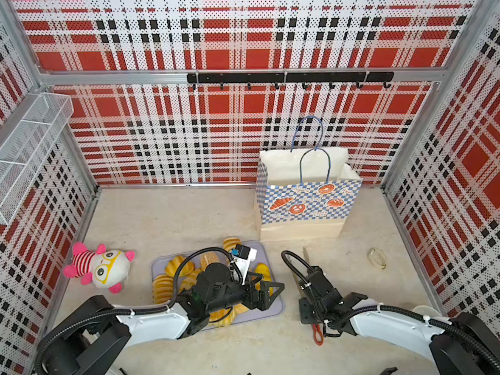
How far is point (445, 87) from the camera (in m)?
0.918
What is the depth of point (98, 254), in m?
0.954
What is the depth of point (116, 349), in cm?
45.1
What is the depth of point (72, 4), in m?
0.784
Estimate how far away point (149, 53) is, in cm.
87.5
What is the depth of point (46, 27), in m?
0.821
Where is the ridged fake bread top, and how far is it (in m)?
(230, 243), 1.008 m
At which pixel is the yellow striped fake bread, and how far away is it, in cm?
(262, 268), 95.1 cm
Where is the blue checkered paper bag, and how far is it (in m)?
(305, 189), 0.888 m
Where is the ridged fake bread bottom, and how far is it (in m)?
(219, 318), 0.754 m
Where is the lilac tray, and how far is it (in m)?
(211, 274), 0.658 m
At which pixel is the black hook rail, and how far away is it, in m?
(248, 78), 0.899 m
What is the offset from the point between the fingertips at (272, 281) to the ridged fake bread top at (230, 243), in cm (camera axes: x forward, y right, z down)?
20.1, -10.6, -8.1
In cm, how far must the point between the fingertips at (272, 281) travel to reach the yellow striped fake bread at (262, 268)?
14.4
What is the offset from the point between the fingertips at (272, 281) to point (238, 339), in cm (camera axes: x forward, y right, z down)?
5.1, -8.6, 17.0
